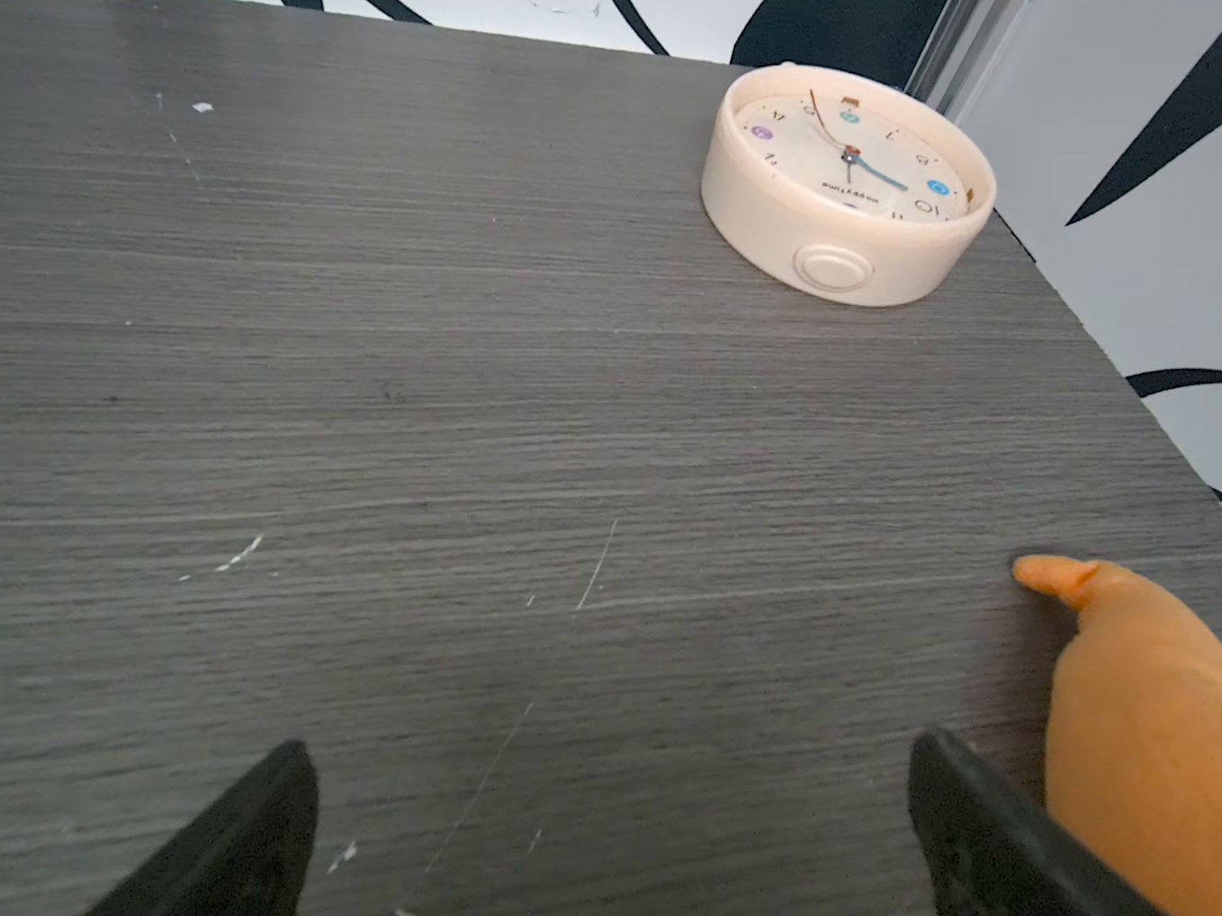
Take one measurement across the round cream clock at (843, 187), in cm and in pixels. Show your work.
True span: about 11.4 cm
Edges: (713, 132), (970, 242)
Apparent span = sqrt((970 - 713)^2 + (242 - 132)^2) = 280 px
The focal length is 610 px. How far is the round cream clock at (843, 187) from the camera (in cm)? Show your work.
Distance = focal length * true span / apparent span = 610 * 11.4 / 280 = 24.8 cm
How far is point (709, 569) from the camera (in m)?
0.176
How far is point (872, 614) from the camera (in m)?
0.177
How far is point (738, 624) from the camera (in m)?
0.168
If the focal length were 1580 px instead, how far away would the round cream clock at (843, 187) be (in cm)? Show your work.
Distance = focal length * true span / apparent span = 1580 * 11.4 / 280 = 64.3 cm
